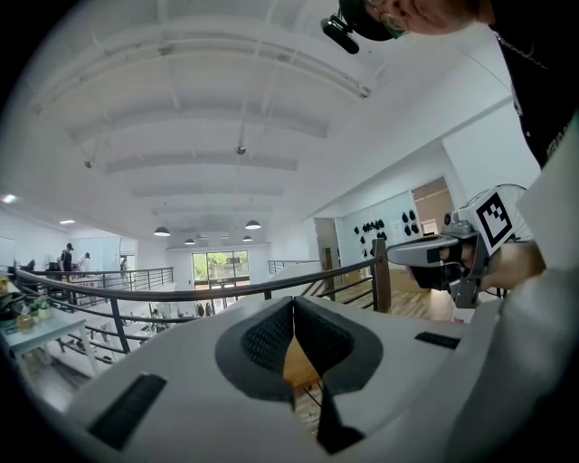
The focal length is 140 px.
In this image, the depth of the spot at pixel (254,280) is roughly 21.3 ft.
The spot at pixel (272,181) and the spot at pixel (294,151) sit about 4.9 ft from each other.
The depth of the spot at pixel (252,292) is 3.4 ft.
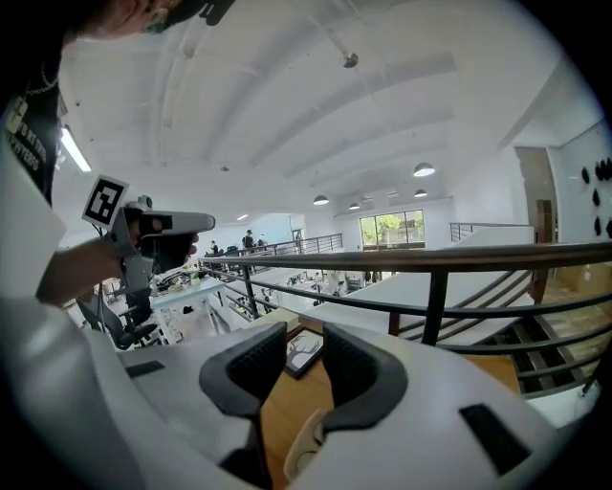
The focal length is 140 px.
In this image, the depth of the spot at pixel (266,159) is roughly 12.4 ft.
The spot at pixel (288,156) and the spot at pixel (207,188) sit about 8.4 ft from each other.
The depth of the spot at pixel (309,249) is 19.4 ft.
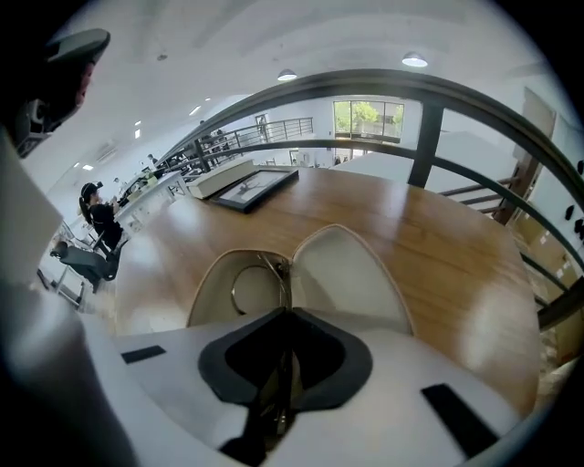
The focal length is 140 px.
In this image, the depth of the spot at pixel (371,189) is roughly 0.8 ft.
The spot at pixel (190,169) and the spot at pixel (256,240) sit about 15.2 ft from each other.
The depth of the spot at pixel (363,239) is 0.5 ft.
